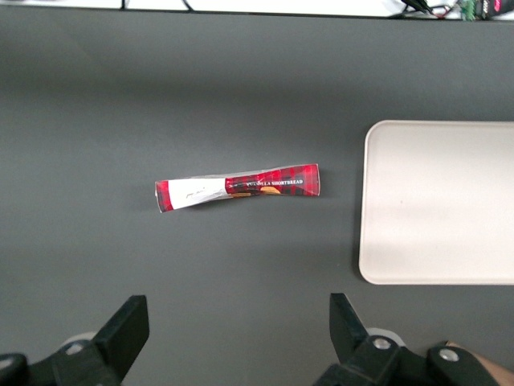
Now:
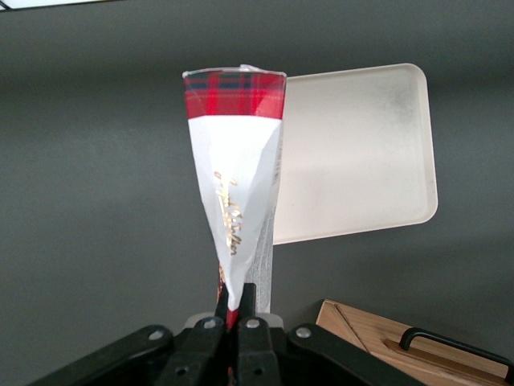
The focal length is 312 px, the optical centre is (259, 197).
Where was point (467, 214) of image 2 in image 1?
out of view
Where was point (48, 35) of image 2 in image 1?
[229, 44]
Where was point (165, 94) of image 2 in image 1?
[335, 120]
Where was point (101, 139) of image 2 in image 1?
[263, 156]
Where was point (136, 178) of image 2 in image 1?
[290, 200]
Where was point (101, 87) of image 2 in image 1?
[272, 103]
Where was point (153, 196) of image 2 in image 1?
[304, 220]
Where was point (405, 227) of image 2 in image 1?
out of view
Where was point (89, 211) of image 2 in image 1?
[238, 226]
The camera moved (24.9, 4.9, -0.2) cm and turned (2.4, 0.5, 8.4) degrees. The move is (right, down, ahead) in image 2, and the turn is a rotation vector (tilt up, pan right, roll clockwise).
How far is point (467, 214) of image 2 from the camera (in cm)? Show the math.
Same point in image 1: out of view, so can't triangulate
Depth: about 53.6 cm
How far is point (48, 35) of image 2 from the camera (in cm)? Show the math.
Same point in image 1: (229, 44)
Lens distortion: small
Without the rotation = (229, 44) rotated by (-2.4, -0.5, -8.4) degrees = (206, 66)
Shift in x = 206 - 48 = 158 px
Pixels from centre = 206 - 259 = -53 px
Depth = (focal length * move right - pixels from centre * move ahead) / shift = (312 * 24.9 - (-53) * (-0.2)) / 158 = (7768.8 - 10.6) / 158 = 7758.2 / 158 = 49.1 cm
